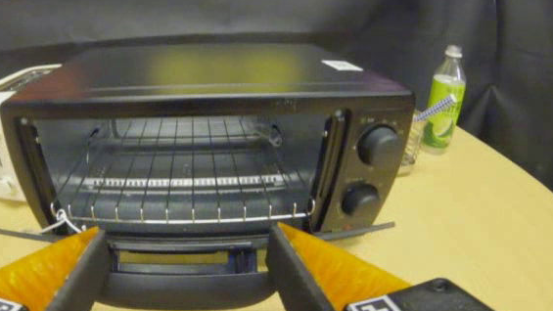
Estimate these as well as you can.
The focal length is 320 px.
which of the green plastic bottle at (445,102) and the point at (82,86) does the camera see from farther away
The green plastic bottle at (445,102).
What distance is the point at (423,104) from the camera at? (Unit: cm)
81.6 centimeters.
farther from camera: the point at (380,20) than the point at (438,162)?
Yes.
